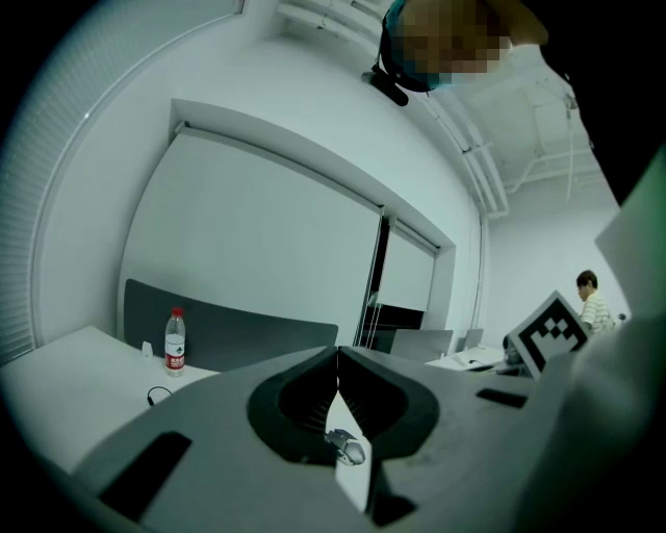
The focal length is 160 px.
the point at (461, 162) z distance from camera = 1313 mm.
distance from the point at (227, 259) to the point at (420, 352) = 1185 mm.
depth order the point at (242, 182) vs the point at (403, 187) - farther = The point at (403, 187).
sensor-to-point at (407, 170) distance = 931 mm.
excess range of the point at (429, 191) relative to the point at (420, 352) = 205 mm.
